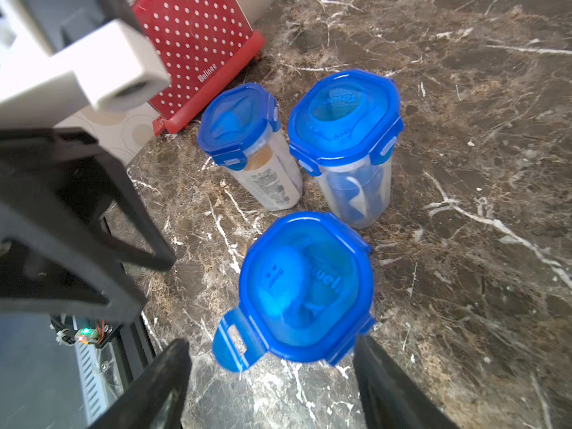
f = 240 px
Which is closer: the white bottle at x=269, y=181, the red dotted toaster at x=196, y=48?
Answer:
The white bottle is closer.
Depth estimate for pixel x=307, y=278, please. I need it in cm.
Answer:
Maybe 15.2cm.
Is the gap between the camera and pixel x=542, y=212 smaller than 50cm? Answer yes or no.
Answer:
Yes.
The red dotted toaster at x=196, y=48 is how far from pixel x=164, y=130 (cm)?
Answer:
I get 20.0cm.
